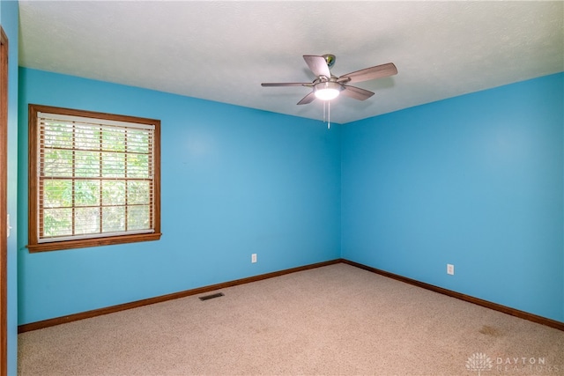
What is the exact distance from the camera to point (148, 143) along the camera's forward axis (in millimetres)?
3191

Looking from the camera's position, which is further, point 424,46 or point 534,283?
point 534,283

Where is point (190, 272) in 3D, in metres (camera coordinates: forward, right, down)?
(3.45, -1.09, 1.01)

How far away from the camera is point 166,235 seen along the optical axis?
3.28 metres

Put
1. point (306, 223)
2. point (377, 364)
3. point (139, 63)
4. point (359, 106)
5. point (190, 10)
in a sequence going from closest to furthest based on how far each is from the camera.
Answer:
1. point (190, 10)
2. point (377, 364)
3. point (139, 63)
4. point (359, 106)
5. point (306, 223)

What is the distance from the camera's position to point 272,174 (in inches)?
163

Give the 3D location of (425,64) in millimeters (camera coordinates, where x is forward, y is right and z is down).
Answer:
(2504, 1240, -1068)

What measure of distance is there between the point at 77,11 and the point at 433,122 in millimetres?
3662

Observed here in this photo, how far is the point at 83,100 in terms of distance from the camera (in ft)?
9.19

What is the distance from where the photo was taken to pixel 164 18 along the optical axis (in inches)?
72.1

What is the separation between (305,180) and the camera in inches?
177

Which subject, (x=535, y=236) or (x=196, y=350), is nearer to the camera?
(x=196, y=350)

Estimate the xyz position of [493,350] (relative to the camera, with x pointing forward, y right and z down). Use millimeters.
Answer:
(2283, 1666, 1287)

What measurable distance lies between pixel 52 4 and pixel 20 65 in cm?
119

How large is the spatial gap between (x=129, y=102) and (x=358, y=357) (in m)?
3.21

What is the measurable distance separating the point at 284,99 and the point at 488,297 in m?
3.18

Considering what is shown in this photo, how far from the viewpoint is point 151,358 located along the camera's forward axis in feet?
7.13

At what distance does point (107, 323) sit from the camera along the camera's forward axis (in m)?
2.71

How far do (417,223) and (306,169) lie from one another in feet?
5.70

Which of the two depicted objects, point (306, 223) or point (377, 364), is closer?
point (377, 364)

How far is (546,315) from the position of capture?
8.93 ft

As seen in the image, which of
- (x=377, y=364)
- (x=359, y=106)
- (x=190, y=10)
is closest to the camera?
(x=190, y=10)

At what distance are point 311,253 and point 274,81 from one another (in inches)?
107
